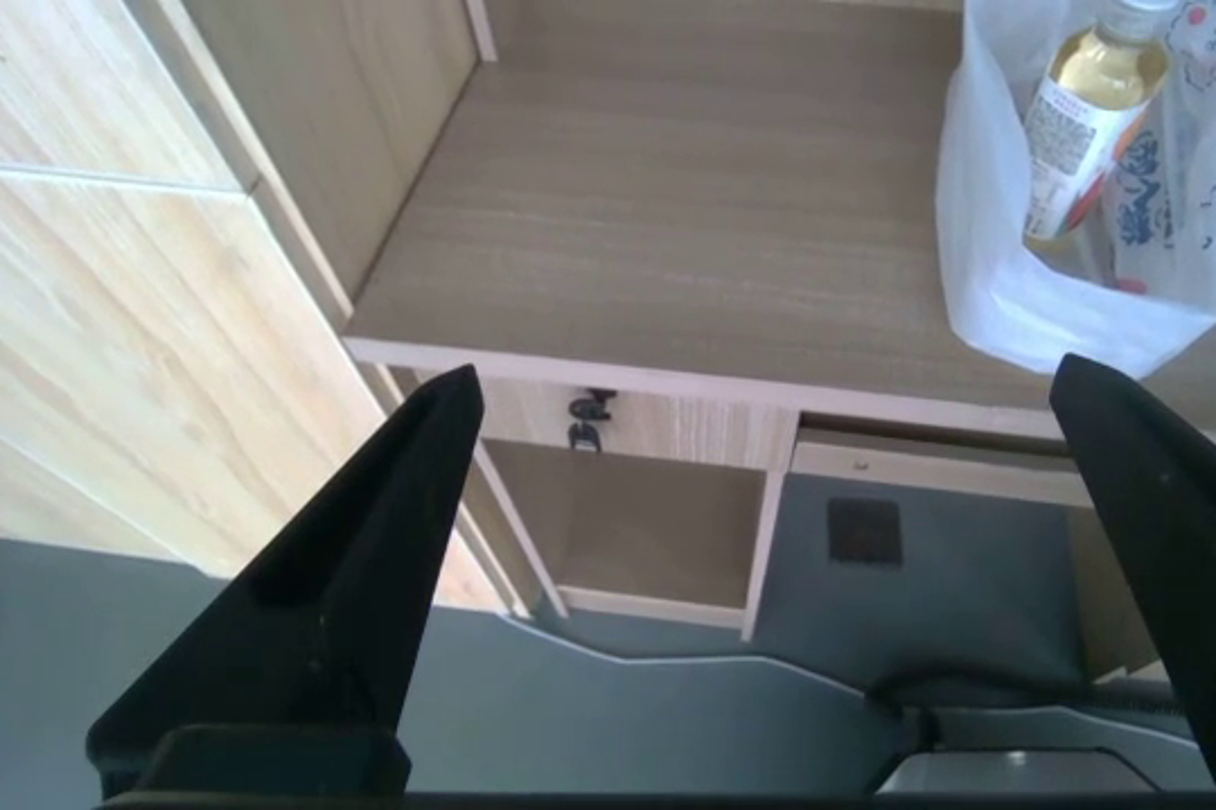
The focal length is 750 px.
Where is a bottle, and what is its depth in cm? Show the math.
Position in the image: (1104, 77)
Opposite edges: (1039, 90), (1132, 136)
Size in the image = sqrt((1132 - 1039)**2 + (136 - 90)**2) = 104 px
Physical size ~ 6.3 cm
Depth = focal length * physical size / size in the image = 750 * 6.3 / 104 = 45.4 cm
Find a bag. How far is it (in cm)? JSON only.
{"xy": [1063, 310], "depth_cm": 40.6}
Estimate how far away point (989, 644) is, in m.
1.059
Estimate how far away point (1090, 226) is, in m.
0.524
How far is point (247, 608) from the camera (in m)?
0.080
